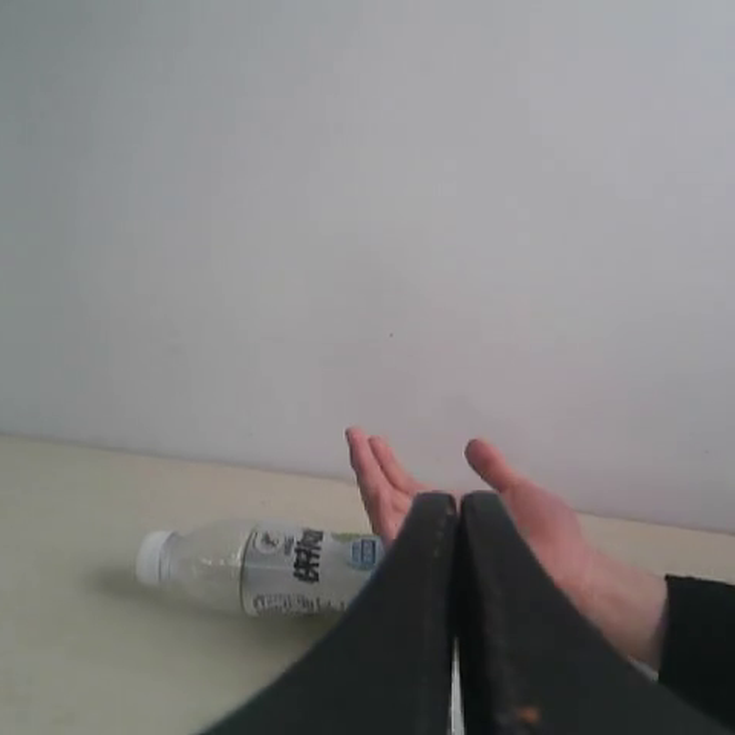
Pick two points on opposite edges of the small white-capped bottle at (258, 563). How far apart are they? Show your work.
Real size ≈ 6.3 cm
Edge pixels: (255, 616), (262, 523)
Apparent size = √((262 - 255)² + (616 - 523)²) = 93 px
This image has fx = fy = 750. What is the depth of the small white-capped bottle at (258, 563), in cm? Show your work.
Depth = focal length · real size / apparent size = 750 · 6.3 / 93 = 50.8 cm
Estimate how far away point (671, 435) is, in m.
0.689
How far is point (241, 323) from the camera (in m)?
0.751
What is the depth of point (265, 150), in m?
0.694
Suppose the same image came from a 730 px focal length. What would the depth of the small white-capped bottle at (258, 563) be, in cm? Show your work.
Depth = focal length · real size / apparent size = 730 · 6.3 / 93 = 49.5 cm
